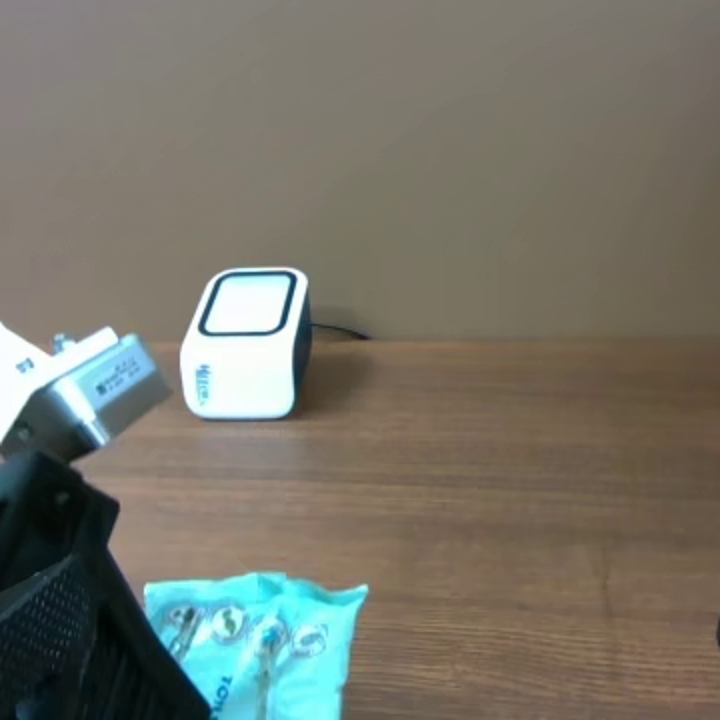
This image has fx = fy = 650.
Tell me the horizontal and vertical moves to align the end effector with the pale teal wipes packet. 96 millimeters to the left and 182 millimeters down should do it.
